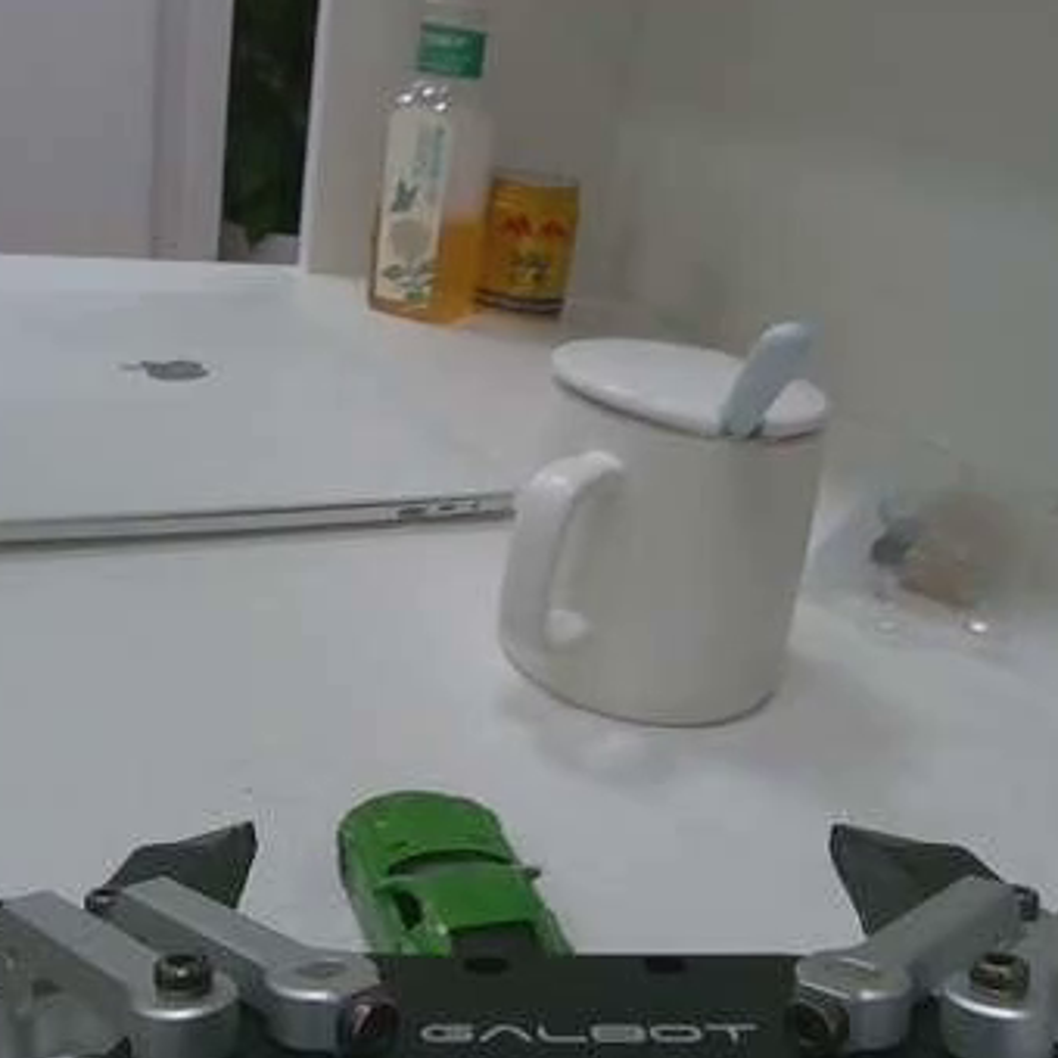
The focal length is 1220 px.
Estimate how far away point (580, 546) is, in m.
0.34
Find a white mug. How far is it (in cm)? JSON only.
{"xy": [658, 552], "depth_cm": 33.3}
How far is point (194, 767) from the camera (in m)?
0.30
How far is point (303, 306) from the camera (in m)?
0.75
